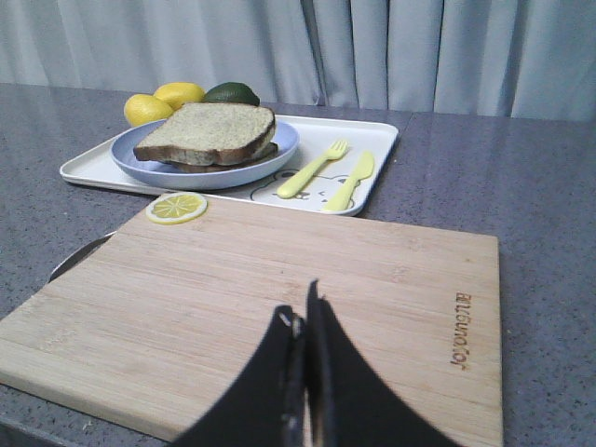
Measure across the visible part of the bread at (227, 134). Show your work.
True span: about 14.6 cm
Edge pixels: (148, 134), (274, 134)
Span in the image = 274 - 148 = 126 px
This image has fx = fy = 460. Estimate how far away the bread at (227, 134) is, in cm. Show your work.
Depth = focal length * true span / span in the image = 460 * 14.6 / 126 = 53.3 cm
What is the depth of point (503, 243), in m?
0.41
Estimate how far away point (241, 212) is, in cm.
44.0
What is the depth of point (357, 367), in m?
0.08
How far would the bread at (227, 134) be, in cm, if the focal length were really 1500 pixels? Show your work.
Depth = focal length * true span / span in the image = 1500 * 14.6 / 126 = 173.8 cm
